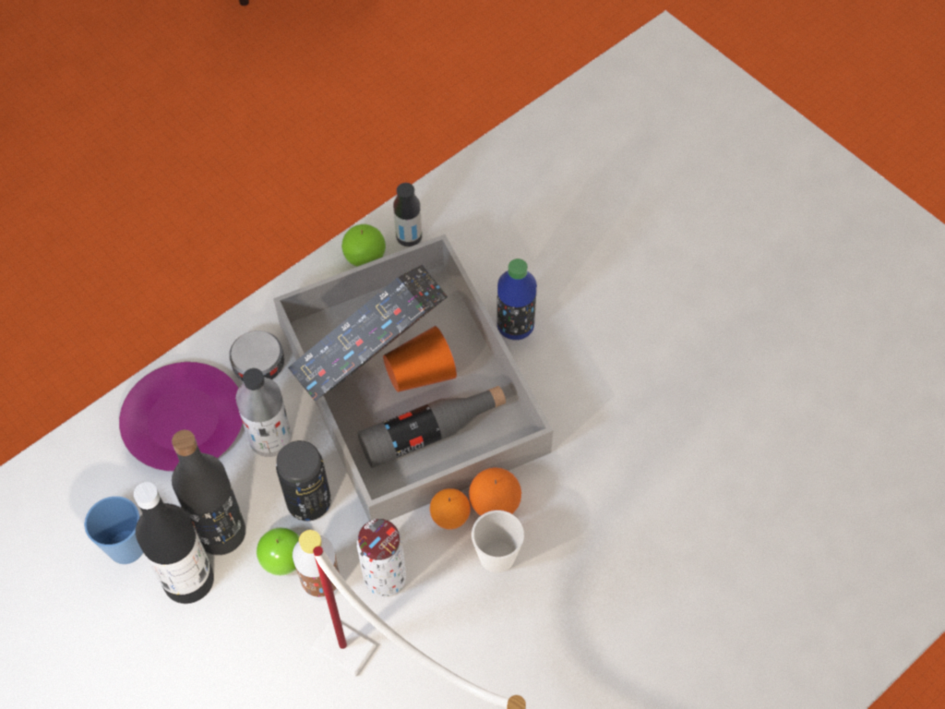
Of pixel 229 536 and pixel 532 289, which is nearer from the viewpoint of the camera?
pixel 229 536

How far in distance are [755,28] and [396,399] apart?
212.2cm

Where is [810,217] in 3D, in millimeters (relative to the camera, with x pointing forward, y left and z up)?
(2354, -581, 235)

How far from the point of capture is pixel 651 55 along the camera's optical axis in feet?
8.355

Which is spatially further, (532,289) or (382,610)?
(532,289)

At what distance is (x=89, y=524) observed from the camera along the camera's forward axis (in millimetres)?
1976

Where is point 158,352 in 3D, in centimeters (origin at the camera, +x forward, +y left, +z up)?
(329.1, 75.5, 0.6)

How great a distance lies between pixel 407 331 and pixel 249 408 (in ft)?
1.115

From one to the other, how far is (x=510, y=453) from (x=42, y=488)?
0.719 meters

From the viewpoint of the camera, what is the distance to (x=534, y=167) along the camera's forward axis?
7.918ft

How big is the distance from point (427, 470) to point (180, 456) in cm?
43.4

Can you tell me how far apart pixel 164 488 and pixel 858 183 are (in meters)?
1.285

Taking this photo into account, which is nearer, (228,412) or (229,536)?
(229,536)

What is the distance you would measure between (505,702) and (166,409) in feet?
2.558

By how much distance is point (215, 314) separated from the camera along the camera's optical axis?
334.6cm

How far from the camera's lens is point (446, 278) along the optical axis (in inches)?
90.18

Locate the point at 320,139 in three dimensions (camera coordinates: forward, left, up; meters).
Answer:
(3.624, 0.402, 0.568)

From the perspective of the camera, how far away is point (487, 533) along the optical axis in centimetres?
202.3

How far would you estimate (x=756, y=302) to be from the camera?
2.266m

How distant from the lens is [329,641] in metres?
1.957

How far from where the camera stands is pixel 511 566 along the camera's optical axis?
2.030 metres
